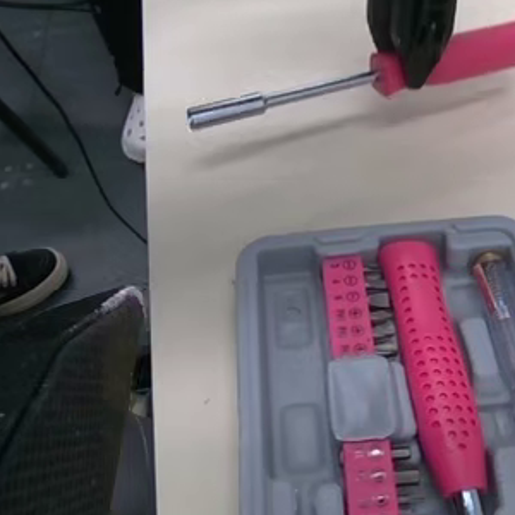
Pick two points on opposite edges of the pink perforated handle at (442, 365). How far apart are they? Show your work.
Real size ≈ 2.2 cm
Edges: (406, 373), (465, 360)
Size in the image = sqrt((465 - 406)^2 + (373 - 360)^2) = 60 px
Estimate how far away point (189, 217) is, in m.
0.31
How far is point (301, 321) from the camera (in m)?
0.27
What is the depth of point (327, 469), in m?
0.23
